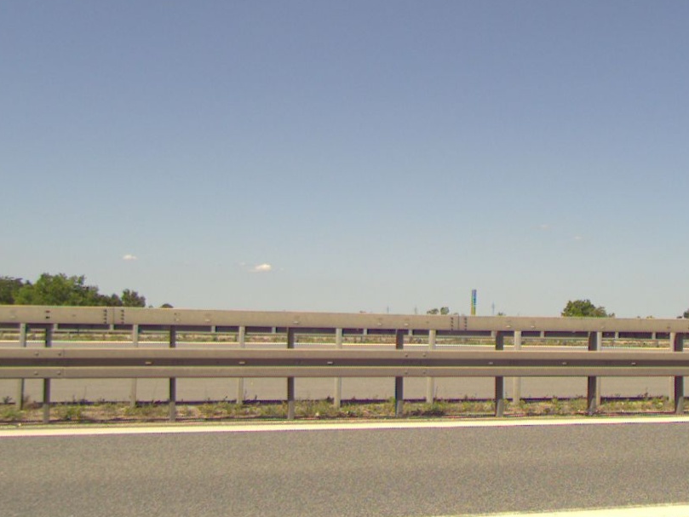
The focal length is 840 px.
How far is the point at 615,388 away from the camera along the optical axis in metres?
14.3

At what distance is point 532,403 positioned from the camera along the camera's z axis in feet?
38.3

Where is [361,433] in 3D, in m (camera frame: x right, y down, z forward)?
(0.17, 1.63, 8.08)

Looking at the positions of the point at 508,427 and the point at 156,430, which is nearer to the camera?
the point at 156,430

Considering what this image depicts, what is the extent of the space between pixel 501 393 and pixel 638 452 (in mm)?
5317

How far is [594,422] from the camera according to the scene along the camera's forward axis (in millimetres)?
8836

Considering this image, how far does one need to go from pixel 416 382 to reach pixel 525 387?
6.15 feet

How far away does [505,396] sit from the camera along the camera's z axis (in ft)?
39.7

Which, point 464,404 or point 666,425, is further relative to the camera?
point 464,404

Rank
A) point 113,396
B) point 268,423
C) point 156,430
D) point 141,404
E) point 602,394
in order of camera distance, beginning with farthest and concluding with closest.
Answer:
point 602,394 > point 113,396 > point 141,404 > point 268,423 > point 156,430

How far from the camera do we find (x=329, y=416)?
9.47 meters

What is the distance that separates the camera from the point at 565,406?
10858mm

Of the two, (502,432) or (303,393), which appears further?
(303,393)

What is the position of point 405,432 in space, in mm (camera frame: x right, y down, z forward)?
(605, 1630, 8092)

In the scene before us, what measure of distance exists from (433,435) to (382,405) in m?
2.96

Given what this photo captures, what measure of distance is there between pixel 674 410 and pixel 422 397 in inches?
134

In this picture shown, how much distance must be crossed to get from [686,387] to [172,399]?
9070mm

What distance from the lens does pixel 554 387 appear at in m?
14.3

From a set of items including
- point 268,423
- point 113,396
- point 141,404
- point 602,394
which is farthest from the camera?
point 602,394

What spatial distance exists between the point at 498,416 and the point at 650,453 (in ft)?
7.22

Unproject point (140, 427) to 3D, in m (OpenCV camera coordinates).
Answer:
(-1.94, 1.57, 8.12)

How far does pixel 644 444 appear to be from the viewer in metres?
7.49

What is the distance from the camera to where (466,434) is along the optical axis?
7916 millimetres
